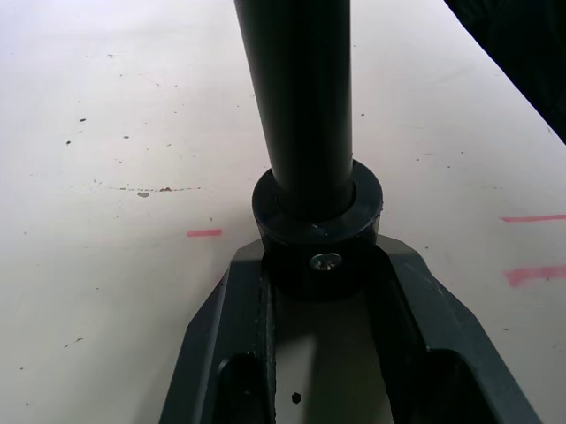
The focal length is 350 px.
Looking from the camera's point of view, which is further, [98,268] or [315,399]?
[98,268]

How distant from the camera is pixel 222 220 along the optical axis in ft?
0.38

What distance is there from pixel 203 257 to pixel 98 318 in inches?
1.31

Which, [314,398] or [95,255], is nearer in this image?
[314,398]

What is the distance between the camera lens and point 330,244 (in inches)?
2.73

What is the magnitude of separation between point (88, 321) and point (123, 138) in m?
0.08

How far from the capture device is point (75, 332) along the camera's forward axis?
9.4 cm

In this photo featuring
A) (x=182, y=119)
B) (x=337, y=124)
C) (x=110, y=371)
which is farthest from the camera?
(x=182, y=119)

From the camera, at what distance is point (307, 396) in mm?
81

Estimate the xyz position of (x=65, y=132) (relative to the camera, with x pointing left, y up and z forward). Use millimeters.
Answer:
(96, 36, 151)

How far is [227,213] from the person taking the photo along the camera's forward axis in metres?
0.12

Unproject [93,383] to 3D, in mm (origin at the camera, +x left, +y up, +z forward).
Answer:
(47, -43, 86)

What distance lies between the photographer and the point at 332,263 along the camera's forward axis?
0.07 meters

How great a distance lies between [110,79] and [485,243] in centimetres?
18.4

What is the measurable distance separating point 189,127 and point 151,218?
0.159 ft

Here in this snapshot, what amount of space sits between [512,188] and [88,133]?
0.555 feet

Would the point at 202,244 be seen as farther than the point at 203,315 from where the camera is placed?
Yes

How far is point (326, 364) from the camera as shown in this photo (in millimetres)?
85

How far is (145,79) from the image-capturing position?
0.572 ft

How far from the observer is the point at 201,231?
0.373 ft

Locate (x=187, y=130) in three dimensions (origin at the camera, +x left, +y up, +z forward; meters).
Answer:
(0.041, 0.035, 0.147)

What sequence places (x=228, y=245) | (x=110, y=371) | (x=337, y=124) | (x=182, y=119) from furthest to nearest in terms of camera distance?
(x=182, y=119) → (x=228, y=245) → (x=110, y=371) → (x=337, y=124)
